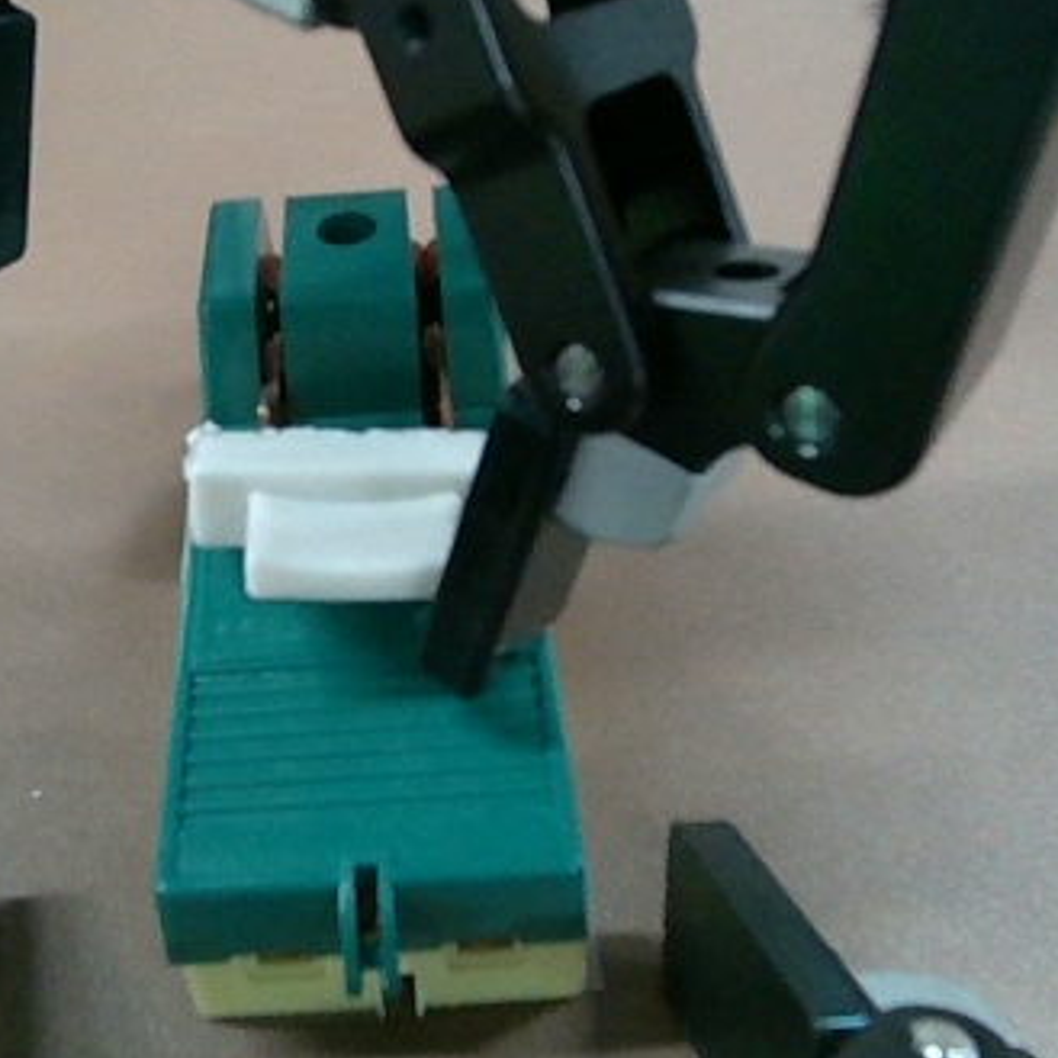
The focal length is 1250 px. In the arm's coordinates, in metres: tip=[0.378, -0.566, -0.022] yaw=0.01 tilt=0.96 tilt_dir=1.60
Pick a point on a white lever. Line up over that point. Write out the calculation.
White lever: pixel (352, 512)
Going straight down, the gripper lands at: (308, 884)
Offset right in the picture ≈ 0.009 m
Offset up in the picture ≈ 0.014 m
Picture right, in the arm's axes = (cos(yaw), sin(yaw)) = (cos(0.01), sin(0.01)) = (1.000, 0.010)
Picture up, in the arm's axes = (-sin(yaw), cos(yaw)) = (-0.010, 1.000)
Move = offset right × picture right + offset up × picture up = 0.009 × (1.000, 0.010) + 0.014 × (-0.010, 1.000) = (0.009, 0.014) m
Target = tip + move = (0.378, -0.566) + (0.009, 0.014) = (0.387, -0.552) m
Distance to move = √(0.009² + 0.014²) = 0.017 m
Lined up before the move (within 0.02 m)? 0.017 < 0.02, so yes
